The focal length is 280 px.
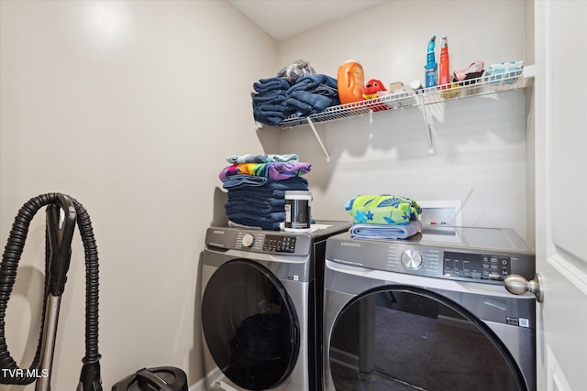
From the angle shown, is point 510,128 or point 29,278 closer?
point 29,278

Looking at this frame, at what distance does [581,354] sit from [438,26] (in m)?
1.73

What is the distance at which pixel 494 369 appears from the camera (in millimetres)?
800

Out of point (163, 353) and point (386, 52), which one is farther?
point (386, 52)

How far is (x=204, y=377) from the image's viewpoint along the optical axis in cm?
151

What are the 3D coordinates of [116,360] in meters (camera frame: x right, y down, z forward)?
(-0.74, 0.69, 1.17)

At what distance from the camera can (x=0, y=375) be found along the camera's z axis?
0.74 metres

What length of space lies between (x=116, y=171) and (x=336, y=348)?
45.5 inches

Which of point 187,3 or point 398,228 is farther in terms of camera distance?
point 187,3

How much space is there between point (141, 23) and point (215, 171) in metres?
0.78

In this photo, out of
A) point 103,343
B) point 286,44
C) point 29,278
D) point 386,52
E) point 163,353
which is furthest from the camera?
point 286,44

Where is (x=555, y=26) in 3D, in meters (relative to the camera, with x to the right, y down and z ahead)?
(0.48, -0.31, 0.51)

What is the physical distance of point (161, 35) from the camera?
1374 millimetres

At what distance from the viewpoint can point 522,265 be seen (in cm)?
81

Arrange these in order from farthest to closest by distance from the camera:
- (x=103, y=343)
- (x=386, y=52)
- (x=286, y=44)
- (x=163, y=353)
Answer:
(x=286, y=44), (x=386, y=52), (x=163, y=353), (x=103, y=343)

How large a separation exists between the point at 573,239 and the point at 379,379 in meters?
0.82

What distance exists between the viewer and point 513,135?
4.56 ft

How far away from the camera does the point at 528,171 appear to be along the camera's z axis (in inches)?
49.6

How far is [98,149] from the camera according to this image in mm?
1134

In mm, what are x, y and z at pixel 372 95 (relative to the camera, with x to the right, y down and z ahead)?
(439, -554, 1546)

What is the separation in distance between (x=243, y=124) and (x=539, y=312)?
1670 mm

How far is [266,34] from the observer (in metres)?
2.09

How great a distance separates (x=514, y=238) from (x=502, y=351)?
0.50 meters
